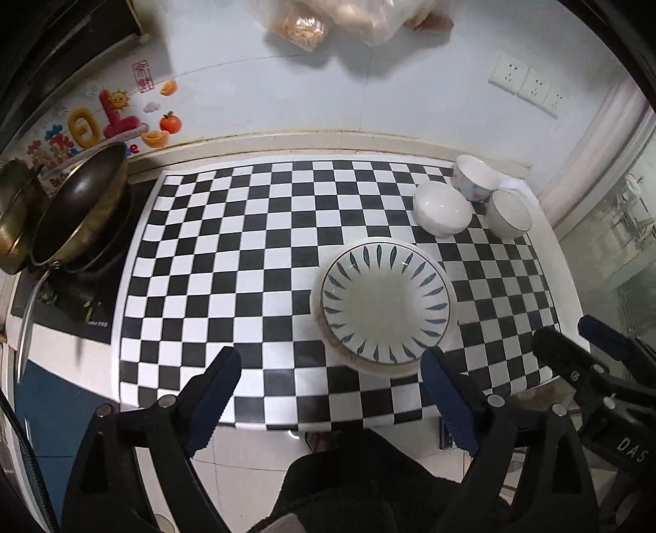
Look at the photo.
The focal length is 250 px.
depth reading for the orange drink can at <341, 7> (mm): Not in view.
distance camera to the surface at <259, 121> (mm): 481
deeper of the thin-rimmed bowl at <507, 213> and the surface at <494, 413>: thin-rimmed bowl at <507, 213>
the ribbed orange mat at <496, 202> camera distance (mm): Not in this picture.
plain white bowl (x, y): <440, 207>
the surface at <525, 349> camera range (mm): 352
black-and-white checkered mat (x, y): <230, 246>
